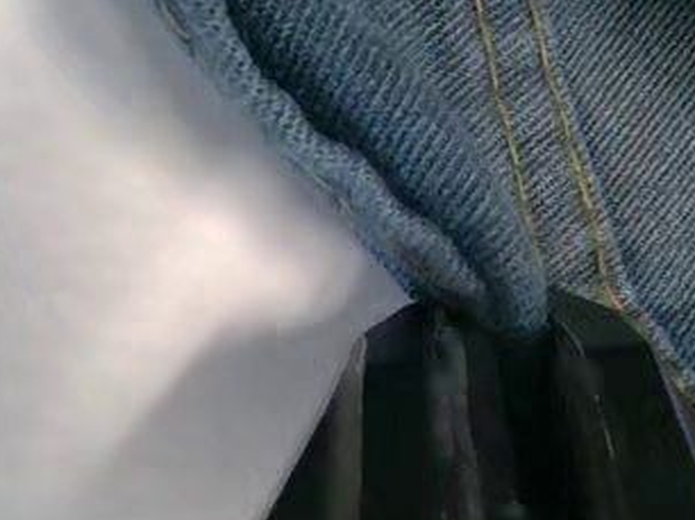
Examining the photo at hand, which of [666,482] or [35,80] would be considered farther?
[35,80]

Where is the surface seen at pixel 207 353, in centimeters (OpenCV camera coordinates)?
(-1.5, 1.0, 9.6)

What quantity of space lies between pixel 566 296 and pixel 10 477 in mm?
58

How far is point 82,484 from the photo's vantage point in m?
0.092

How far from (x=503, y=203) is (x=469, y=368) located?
0.063 feet

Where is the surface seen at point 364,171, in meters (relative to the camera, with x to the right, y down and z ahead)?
(0.002, -0.008, 0.083)

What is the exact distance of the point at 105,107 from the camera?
3.68 inches

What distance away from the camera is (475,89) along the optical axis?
9.4 centimetres

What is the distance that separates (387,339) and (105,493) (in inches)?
1.45

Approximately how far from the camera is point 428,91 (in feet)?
0.289

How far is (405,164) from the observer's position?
0.277ft

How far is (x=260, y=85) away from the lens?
82 mm

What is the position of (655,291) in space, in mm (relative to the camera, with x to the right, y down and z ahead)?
(35, 4, 99)

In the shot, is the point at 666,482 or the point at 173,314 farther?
the point at 173,314

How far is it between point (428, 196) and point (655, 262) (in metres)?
0.032

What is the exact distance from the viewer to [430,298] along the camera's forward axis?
83mm

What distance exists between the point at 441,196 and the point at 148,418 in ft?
0.127

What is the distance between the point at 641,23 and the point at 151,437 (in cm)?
7.3

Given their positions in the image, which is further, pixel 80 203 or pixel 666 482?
pixel 80 203

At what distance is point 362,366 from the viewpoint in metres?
0.074

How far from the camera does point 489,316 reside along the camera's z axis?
0.081 meters
